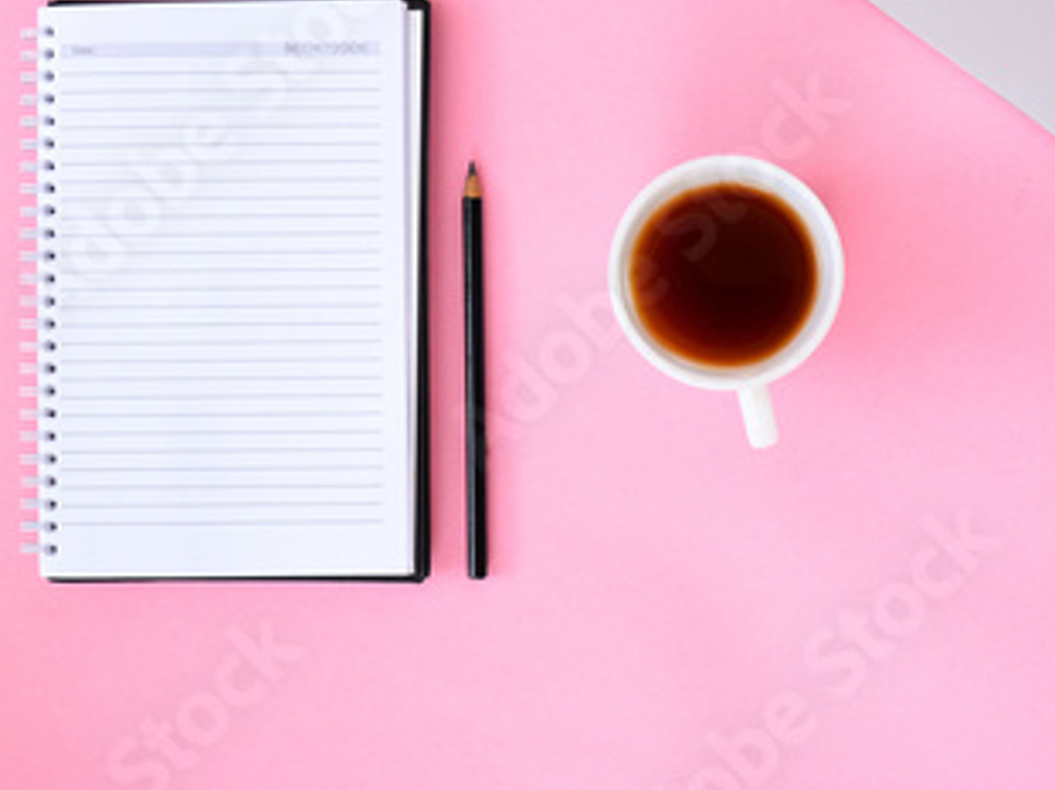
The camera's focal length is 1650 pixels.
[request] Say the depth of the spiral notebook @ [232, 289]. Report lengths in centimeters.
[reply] The depth is 63.0cm.
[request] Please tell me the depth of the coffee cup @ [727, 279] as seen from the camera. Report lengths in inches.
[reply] Its depth is about 24.0in.
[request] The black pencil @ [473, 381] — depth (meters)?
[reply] It's roughly 0.627m from the lens.
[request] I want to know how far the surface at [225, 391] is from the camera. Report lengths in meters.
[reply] Depth: 0.631m.
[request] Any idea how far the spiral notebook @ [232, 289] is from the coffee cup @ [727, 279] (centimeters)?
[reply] 19.0cm
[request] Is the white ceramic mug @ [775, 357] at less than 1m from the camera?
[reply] yes
